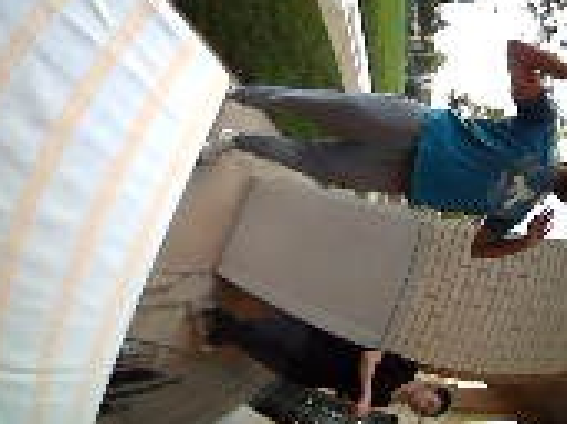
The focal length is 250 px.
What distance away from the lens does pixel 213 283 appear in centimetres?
190.1

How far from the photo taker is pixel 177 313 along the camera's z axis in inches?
64.02

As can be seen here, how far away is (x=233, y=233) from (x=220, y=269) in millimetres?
285

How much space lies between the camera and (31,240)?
0.14m

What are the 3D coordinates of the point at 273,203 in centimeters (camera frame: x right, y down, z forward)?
(-6.9, -5.5, 179.2)

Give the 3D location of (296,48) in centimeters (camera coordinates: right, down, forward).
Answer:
(15.5, -136.2, 181.1)

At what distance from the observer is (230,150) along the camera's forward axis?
4.945 ft

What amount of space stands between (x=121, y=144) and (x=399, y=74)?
225.94 inches

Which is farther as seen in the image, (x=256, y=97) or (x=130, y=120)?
(x=256, y=97)

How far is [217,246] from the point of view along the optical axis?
1.76 m

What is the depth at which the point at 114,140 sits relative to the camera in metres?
0.18

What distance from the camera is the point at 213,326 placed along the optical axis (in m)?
1.79

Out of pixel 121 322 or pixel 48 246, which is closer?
pixel 48 246

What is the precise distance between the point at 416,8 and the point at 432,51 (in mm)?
1040

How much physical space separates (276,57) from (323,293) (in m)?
1.64

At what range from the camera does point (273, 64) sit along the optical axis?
158.4 centimetres

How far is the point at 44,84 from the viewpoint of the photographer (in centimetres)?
10.8

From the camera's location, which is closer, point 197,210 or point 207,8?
point 207,8

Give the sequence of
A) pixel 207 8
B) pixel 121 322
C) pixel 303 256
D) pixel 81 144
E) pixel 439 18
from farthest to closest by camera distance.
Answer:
pixel 439 18 > pixel 303 256 > pixel 207 8 > pixel 121 322 > pixel 81 144

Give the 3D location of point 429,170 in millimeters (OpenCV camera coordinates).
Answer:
(493, -105, 791)

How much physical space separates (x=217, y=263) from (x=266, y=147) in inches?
39.52

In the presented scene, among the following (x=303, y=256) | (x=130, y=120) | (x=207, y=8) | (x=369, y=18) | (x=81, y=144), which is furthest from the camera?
(x=369, y=18)

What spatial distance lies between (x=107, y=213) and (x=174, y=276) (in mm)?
1410
